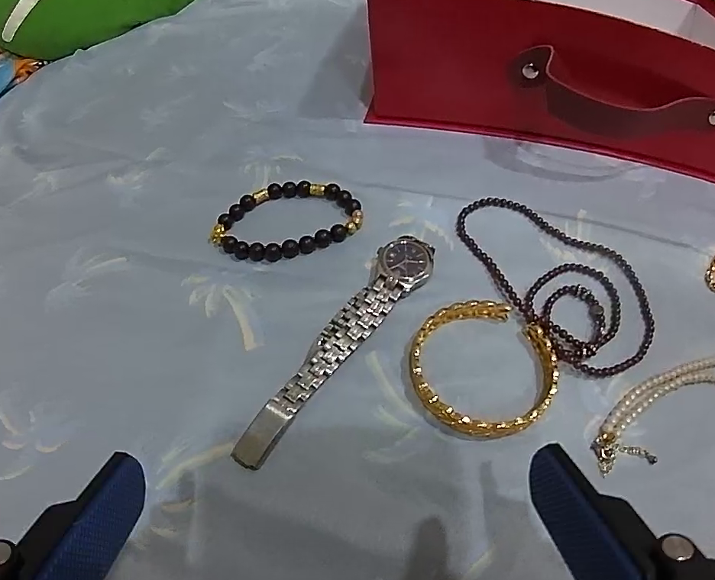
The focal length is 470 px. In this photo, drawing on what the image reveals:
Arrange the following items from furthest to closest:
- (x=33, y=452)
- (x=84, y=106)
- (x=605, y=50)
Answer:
(x=84, y=106) → (x=605, y=50) → (x=33, y=452)

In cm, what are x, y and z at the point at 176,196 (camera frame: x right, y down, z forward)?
(-10.5, -5.6, 25.6)

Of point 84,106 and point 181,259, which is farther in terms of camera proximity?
point 84,106

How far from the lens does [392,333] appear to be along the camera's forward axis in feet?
0.63

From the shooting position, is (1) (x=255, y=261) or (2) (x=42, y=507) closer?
(2) (x=42, y=507)

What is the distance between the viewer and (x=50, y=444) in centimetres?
16.2

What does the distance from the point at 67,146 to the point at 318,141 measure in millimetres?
209

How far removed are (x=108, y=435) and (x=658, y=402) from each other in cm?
23.0

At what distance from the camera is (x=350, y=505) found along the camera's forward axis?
0.15 m

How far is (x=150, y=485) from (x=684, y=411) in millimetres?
219

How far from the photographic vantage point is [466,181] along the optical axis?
251 mm

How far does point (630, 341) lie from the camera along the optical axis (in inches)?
7.20

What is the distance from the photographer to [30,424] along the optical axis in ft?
0.55

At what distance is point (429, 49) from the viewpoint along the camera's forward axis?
24.8 centimetres

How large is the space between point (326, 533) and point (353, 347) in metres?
0.07

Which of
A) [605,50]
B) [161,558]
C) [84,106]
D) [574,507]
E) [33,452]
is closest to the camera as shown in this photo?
[574,507]

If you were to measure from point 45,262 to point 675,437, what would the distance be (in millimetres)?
331

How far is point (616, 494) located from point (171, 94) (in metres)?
0.40

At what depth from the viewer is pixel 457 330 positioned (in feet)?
0.63

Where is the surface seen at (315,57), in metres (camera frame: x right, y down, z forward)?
(-0.034, -0.201, 0.370)

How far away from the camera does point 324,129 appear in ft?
0.95

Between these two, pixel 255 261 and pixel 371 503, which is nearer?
pixel 371 503

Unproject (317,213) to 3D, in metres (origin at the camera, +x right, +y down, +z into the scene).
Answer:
(-0.020, -0.040, 0.239)
